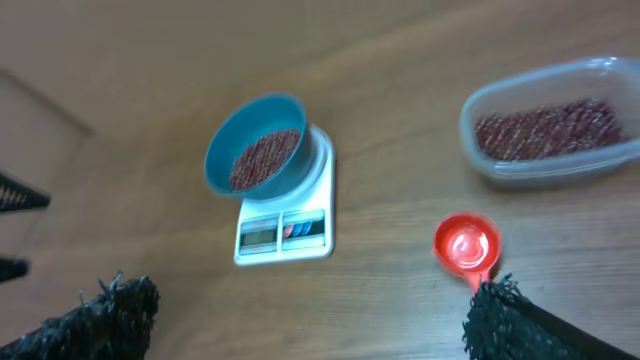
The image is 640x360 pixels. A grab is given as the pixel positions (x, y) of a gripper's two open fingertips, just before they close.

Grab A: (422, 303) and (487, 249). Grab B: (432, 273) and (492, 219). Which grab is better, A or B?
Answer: B

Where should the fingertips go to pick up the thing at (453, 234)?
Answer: [[427, 257], [512, 246]]

